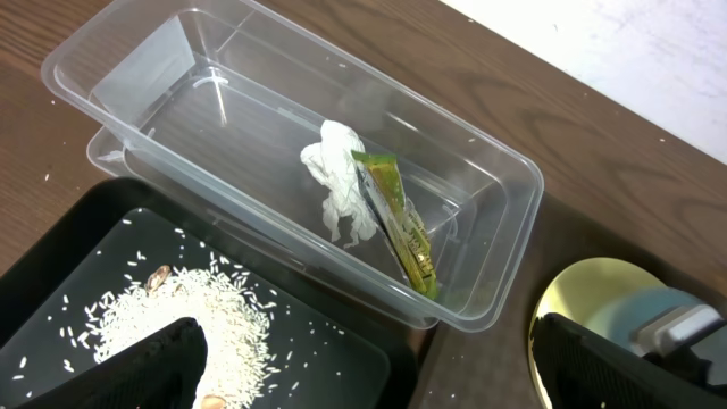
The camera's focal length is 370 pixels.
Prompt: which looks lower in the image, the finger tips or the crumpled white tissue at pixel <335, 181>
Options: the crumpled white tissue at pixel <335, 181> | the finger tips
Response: the finger tips

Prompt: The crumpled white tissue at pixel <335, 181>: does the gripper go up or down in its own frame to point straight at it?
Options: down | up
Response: down

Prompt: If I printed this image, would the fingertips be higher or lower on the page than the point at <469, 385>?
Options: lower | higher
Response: higher

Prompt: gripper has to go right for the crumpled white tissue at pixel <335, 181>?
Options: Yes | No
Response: No

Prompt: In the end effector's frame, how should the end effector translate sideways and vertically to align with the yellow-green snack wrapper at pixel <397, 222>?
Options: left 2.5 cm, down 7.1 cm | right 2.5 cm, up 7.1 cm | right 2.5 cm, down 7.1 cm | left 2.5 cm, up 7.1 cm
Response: right 2.5 cm, down 7.1 cm

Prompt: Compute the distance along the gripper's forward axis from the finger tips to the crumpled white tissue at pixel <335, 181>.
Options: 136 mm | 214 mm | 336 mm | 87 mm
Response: 214 mm

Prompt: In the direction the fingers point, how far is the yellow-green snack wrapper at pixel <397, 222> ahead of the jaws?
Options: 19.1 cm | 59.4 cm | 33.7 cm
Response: 19.1 cm

